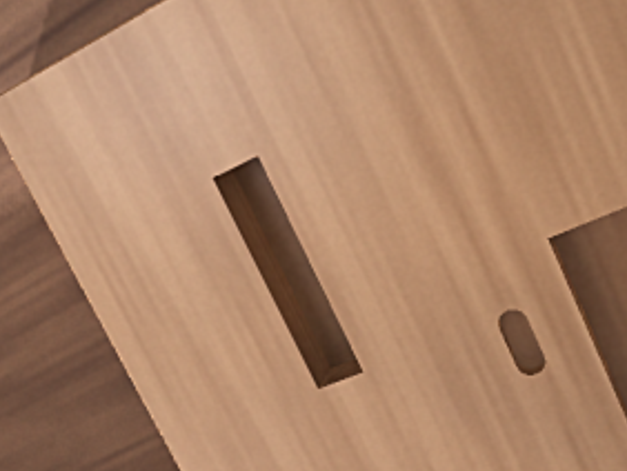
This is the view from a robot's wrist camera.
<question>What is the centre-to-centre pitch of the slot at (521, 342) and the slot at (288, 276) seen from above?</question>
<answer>1.9 in</answer>
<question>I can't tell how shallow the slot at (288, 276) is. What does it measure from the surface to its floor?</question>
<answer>0.5 in</answer>
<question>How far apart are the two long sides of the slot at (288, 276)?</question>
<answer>0.4 in</answer>
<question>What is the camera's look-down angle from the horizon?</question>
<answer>71 degrees</answer>
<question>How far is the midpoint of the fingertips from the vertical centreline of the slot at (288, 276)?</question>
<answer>1.2 in</answer>
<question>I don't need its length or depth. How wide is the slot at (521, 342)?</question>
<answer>0.2 in</answer>
